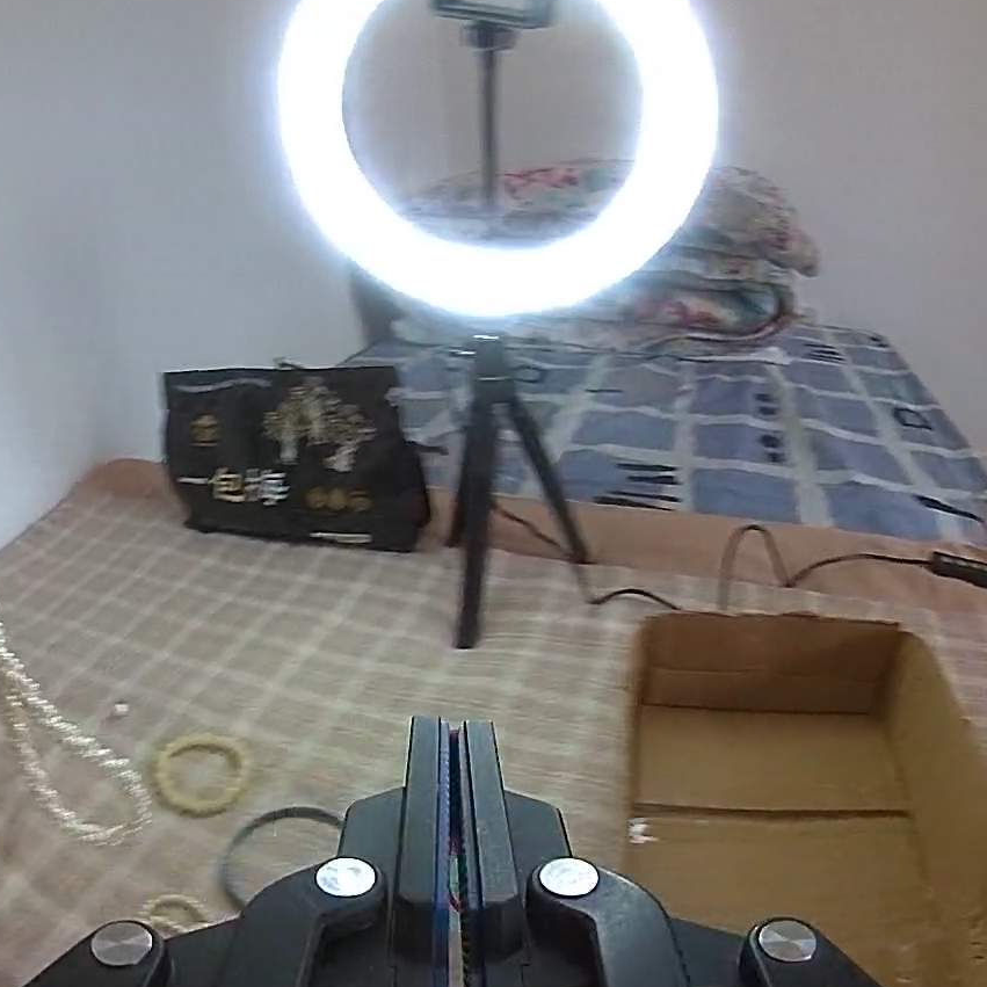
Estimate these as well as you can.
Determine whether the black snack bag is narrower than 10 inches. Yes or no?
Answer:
yes
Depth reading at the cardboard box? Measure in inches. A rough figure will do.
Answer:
approximately 13 inches
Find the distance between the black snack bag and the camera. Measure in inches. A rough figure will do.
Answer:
approximately 23 inches
